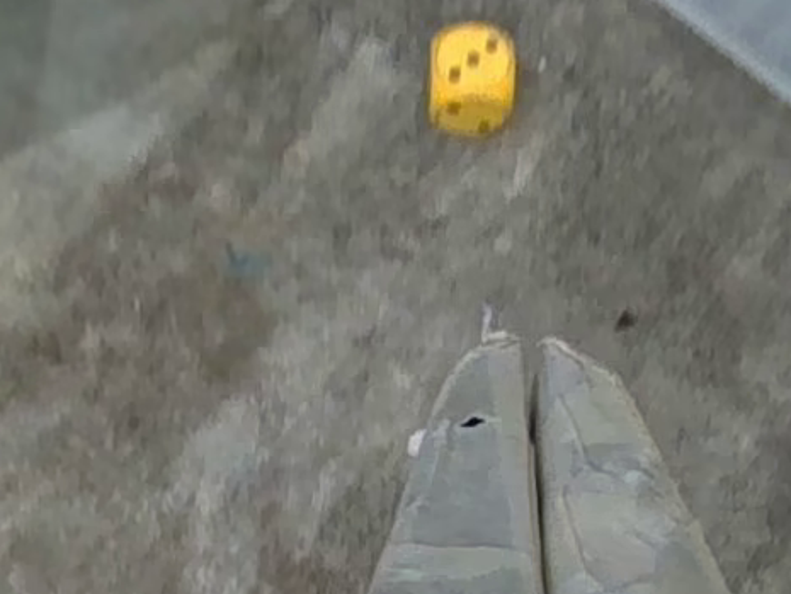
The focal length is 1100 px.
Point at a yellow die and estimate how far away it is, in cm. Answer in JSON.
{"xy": [472, 77], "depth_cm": 64.8}
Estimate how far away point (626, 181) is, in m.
0.692
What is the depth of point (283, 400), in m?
0.651
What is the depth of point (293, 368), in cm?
65.5
